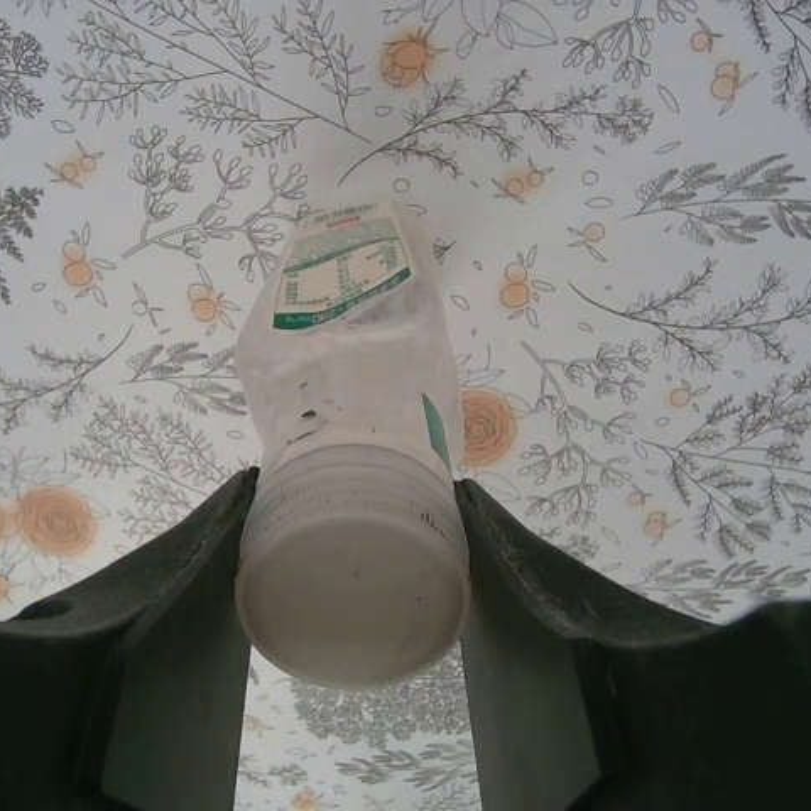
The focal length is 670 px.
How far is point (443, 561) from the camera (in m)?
0.11
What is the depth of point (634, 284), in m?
0.29
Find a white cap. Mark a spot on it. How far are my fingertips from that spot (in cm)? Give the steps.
Where the fingertips would meet: at (357, 488), depth ~ 14.9 cm
White cap: at (352, 592), depth ~ 11.2 cm
Forward = object depth - fingertip depth = 11.2 - 14.9 = -3.7 cm
Right of the fingertips ~ 0.0 cm
Down from the fingertips ~ 1.3 cm
Distance = sqrt(forward**2 + right**2 + down**2) = sqrt((-3.7)**2 + 0.0**2 + 1.3**2) = 3.9 cm
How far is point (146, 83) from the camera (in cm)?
27.0
